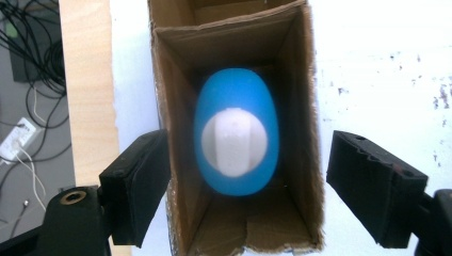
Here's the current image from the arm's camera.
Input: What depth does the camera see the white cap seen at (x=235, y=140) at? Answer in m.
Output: Roughly 0.107 meters
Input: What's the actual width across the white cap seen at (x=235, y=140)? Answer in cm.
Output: Roughly 3.1 centimeters
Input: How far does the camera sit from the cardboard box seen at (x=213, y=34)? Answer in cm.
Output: Roughly 15.8 centimeters
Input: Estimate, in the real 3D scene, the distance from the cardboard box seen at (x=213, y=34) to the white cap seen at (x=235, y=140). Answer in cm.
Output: Roughly 8.7 centimeters
